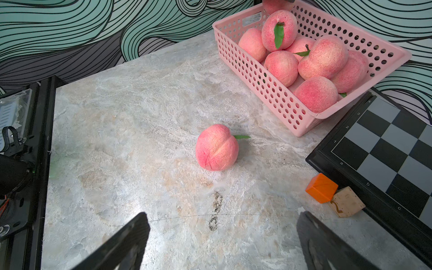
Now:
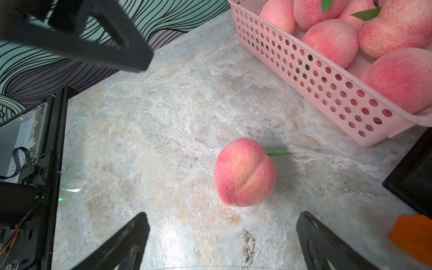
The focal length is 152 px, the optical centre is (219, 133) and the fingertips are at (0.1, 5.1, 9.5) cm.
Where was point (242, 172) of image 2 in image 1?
[215, 143]
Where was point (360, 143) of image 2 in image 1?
[295, 134]
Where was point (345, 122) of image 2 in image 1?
[286, 119]
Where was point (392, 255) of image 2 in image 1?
[306, 201]
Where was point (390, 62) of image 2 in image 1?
[308, 83]
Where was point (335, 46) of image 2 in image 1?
[277, 67]
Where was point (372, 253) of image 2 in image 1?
[295, 200]
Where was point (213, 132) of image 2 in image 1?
[195, 123]
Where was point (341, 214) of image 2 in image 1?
[279, 178]
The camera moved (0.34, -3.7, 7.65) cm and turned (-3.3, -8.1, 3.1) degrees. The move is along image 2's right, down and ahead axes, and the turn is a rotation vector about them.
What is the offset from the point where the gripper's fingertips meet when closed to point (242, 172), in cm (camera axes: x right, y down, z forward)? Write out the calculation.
Match in image 1: (215, 143)
Lens distortion: small
Corrected for the turn = (215, 143) rotated by (3.3, 8.1, -3.1) degrees = (237, 134)
Shift in y = 134 − 172 = -38 px
Pixels from centre = 134 − 133 = 1 px
Depth = (focal length × move down − pixels from centre × move ahead) ÷ shift = (152 × (-3.7) − 1 × 7.65) ÷ (-38) = (-562.4 − 7.65) ÷ (-38) = -570.05 ÷ (-38) = 15.0 cm
Right of the camera ≈ 2.2 cm
Down from the camera ≈ 3.6 cm
Offset = (right, down, depth) − fingertips = (2.2, 3.6, 15.0) − (0.1, 5.1, 9.5) = (2.1, -1.5, 5.5) cm
Is that point where the fingertips would close? no
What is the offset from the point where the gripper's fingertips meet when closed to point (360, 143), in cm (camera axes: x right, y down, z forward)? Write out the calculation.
Match in image 1: (295, 134)
Lens distortion: small
Corrected for the turn = (295, 134) rotated by (3.3, 8.1, -3.1) degrees = (324, 120)
Shift in x = 324 − 360 = -36 px
Pixels from centre = 324 − 219 = 105 px
Depth = (focal length × move right − pixels from centre × move ahead) ÷ shift = (152 × 0.34 − 105 × 7.65) ÷ (-36) = (51.68 − 803.25) ÷ (-36) = -751.57 ÷ (-36) = 20.9 cm
Right of the camera = (x − centre x) × depth ÷ focal length = (360 − 219) × 20.9 ÷ 152 = 19.4 cm
Down from the camera = (y − centre y) × depth ÷ focal length = (143 − 133) × 20.9 ÷ 152 = 1.4 cm
Offset = (right, down, depth) − fingertips = (19.4, 1.4, 20.9) − (0.1, 5.1, 9.5) = (19.3, -3.7, 11.4) cm
Is that point where the fingertips would close? no
